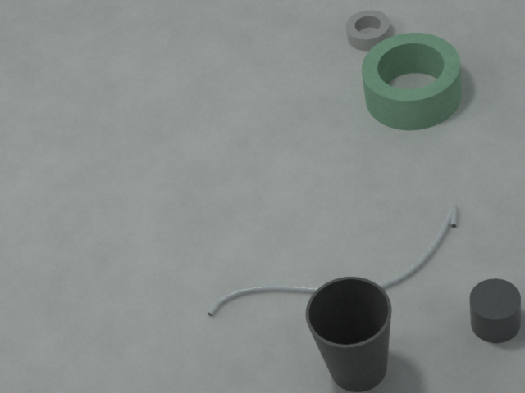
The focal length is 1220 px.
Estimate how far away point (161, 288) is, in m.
1.30
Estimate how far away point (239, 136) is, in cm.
142.7
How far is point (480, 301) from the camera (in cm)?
117.3
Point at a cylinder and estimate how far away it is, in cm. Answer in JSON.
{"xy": [495, 310], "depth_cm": 116.4}
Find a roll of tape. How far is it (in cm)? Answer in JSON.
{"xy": [367, 22], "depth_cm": 150.9}
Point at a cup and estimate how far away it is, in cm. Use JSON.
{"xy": [349, 323], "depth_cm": 118.7}
